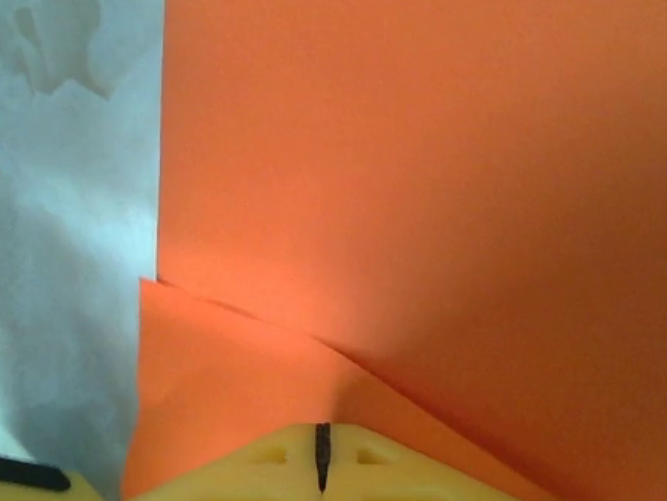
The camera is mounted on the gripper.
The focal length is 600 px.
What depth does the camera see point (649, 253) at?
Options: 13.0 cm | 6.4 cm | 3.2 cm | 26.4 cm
6.4 cm
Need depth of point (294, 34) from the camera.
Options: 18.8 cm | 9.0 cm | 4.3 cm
9.0 cm
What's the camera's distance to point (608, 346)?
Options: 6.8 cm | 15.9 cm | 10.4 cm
6.8 cm
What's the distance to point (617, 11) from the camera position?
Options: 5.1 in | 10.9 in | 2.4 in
2.4 in
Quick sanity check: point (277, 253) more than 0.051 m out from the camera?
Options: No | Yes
Yes
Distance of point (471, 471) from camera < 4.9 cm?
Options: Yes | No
No
